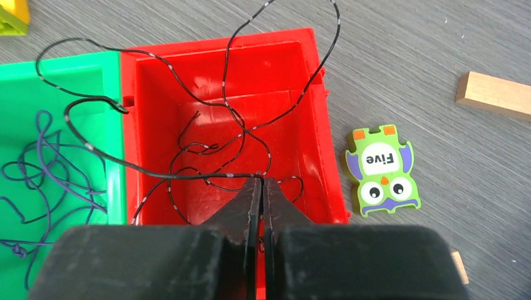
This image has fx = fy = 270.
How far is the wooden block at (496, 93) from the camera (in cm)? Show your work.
Physical span ≈ 2.8 cm
Edge pixels: (492, 111), (500, 79)
Span in the image = √((500 - 492)² + (111 - 79)²) = 33 px
Distance = focal length × physical span / span in the image = 270 × 2.8 / 33 = 22.9 cm
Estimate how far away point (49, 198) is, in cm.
22.1
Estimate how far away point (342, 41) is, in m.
0.249
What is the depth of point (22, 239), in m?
0.200
